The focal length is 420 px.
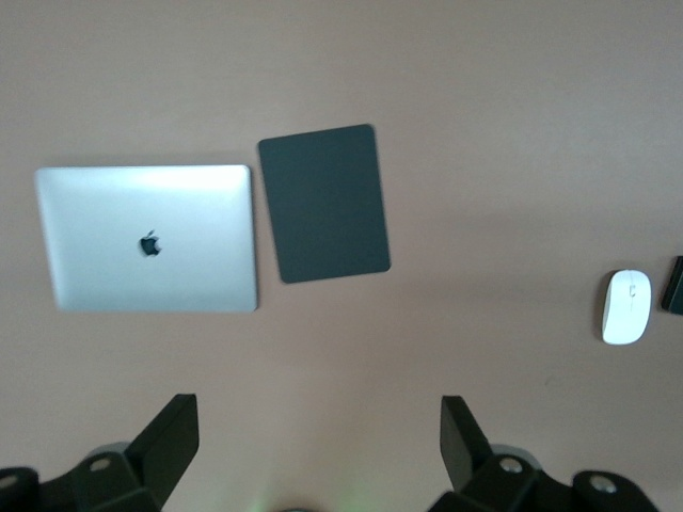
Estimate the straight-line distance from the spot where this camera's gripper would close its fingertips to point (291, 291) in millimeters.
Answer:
452

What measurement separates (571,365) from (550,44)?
459 millimetres

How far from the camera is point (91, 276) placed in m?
0.608

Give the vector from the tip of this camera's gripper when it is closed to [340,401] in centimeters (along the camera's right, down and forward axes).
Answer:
(0.4, 15.9, 48.2)

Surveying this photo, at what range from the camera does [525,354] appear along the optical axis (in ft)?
2.051

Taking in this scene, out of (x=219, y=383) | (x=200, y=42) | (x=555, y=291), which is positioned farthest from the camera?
(x=219, y=383)

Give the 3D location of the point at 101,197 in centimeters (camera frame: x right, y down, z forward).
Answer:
(-34.4, -8.9, 58.1)

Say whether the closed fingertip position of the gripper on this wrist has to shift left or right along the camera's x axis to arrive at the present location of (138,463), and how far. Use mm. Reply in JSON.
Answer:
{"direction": "left", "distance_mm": 46}

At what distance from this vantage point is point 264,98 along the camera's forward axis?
1.821 feet

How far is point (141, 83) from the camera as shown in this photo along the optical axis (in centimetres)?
55.5

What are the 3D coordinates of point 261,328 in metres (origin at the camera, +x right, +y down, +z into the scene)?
(-0.125, 0.102, 0.624)

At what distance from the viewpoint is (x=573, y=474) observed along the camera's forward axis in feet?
2.182

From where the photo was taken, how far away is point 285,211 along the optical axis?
0.585 m

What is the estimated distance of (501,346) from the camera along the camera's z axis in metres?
0.623

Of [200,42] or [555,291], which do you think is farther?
[555,291]

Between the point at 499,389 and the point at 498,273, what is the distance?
18.6 cm

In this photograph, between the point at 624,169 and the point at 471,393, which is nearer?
the point at 624,169

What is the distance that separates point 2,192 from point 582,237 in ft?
2.732

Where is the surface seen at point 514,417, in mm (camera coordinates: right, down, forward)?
(268, 247, 647)

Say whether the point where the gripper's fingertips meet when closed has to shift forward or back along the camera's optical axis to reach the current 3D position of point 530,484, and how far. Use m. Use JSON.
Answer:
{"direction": "back", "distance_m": 0.067}

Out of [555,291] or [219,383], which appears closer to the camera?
[555,291]

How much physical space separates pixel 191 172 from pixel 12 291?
34.1 centimetres

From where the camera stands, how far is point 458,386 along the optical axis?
2.091 feet

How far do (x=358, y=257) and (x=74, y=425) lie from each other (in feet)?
1.759

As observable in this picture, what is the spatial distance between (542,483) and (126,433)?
2.393ft

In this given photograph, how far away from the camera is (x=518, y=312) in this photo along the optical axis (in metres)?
0.611

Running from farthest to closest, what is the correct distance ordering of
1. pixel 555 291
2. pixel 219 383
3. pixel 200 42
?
pixel 219 383 > pixel 555 291 > pixel 200 42
